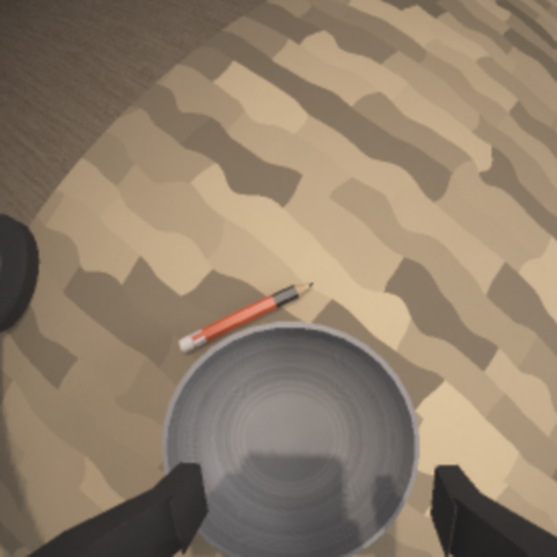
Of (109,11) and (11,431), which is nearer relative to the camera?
(11,431)

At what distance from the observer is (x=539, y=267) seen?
0.258 metres

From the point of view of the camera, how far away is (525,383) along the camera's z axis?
9.40 inches

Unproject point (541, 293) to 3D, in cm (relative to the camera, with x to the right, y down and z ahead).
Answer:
(20.6, 0.3, 25.3)

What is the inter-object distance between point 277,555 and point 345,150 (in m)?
0.276

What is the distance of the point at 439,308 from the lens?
0.250 m

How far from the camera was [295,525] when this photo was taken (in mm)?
204

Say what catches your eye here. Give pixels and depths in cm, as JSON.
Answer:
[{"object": "pencil", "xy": [242, 316], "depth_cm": 23.9}, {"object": "bowl", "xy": [293, 445], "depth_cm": 22.7}]

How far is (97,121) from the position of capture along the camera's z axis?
1.162m

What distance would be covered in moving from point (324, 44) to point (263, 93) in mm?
78

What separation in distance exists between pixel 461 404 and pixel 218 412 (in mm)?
167

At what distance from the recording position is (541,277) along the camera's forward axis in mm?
256

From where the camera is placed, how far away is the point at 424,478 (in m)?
0.225

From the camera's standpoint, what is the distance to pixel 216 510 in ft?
0.650

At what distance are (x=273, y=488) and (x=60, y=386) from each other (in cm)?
16.7

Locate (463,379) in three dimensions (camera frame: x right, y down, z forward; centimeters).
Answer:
(13.0, 6.8, 23.9)
